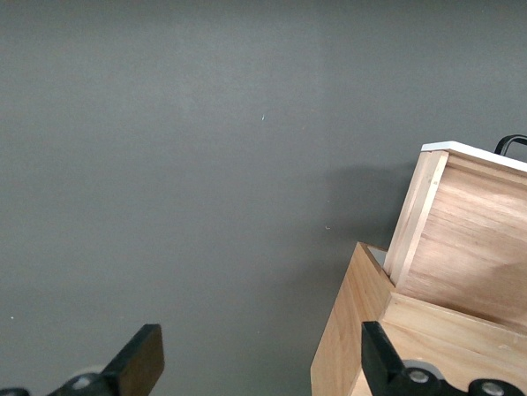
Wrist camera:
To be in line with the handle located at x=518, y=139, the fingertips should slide 28.4 cm to the right.
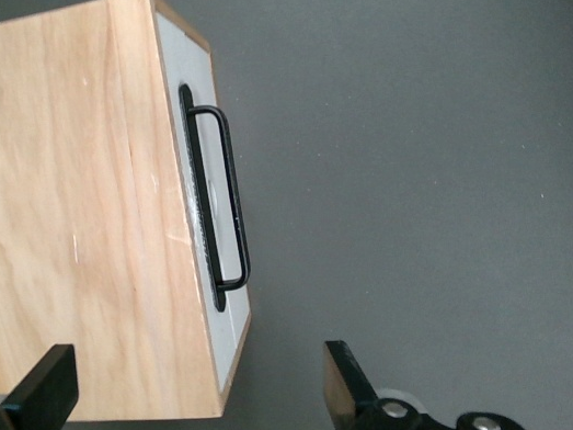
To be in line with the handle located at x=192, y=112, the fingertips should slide 2.0 cm to the left.
